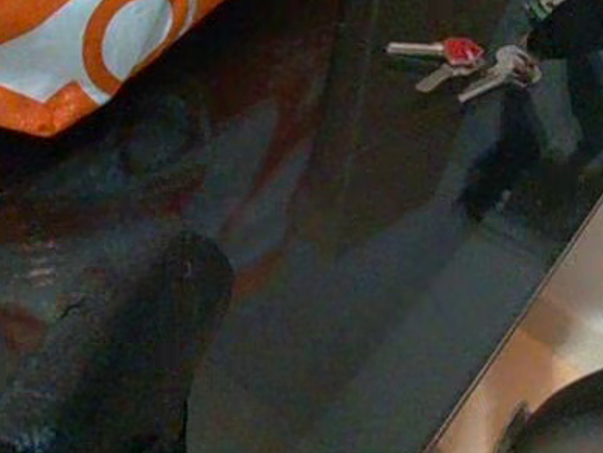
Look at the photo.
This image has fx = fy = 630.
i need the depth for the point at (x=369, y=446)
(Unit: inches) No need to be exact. approximately 9 inches
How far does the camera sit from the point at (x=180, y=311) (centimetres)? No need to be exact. approximately 8 centimetres
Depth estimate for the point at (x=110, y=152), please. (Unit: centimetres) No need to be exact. approximately 29 centimetres
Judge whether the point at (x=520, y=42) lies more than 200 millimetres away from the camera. yes
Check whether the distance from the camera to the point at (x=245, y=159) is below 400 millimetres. yes
